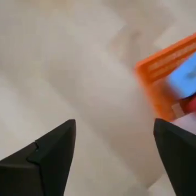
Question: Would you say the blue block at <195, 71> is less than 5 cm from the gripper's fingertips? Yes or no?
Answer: No

